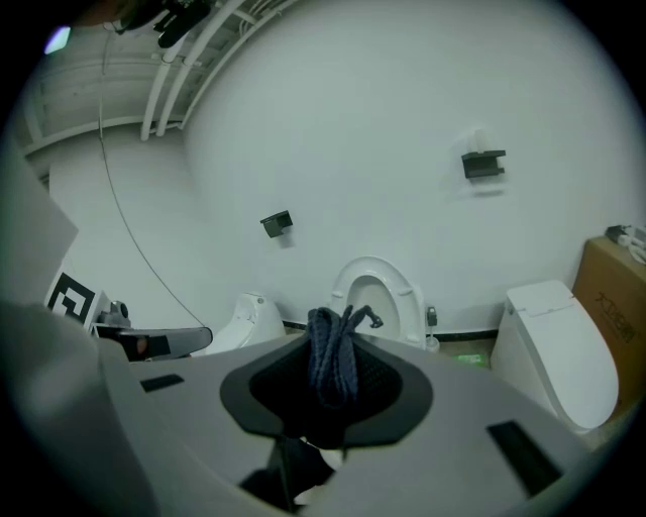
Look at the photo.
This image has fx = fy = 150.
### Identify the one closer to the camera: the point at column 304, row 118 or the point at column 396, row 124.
The point at column 396, row 124.

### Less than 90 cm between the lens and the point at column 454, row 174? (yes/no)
Yes.

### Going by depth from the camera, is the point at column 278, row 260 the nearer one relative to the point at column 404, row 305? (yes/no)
No.

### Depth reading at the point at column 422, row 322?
49.1 cm.

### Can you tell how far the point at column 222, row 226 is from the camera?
135.0 cm.

